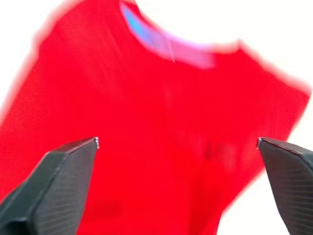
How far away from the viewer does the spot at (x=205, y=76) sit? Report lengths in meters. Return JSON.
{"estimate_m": 0.198}
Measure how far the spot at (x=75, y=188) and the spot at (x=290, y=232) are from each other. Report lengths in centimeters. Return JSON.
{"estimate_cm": 7.6}
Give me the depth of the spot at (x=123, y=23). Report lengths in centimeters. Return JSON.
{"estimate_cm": 21.4}
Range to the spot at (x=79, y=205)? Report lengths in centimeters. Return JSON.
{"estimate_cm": 7.9}
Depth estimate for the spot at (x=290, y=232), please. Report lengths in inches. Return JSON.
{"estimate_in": 3.0}
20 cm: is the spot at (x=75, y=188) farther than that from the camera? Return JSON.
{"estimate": false}
